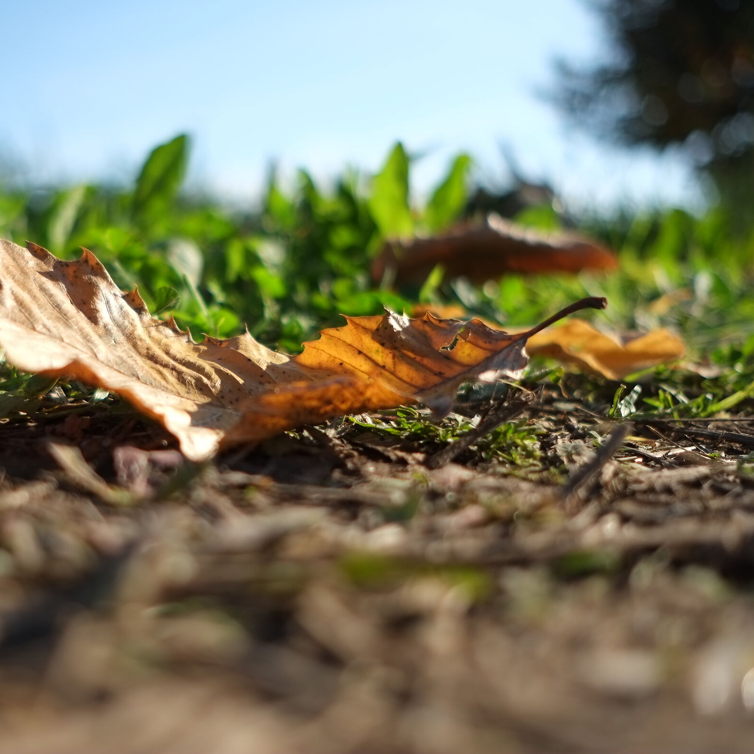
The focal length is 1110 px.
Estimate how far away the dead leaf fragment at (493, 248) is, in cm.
41.0
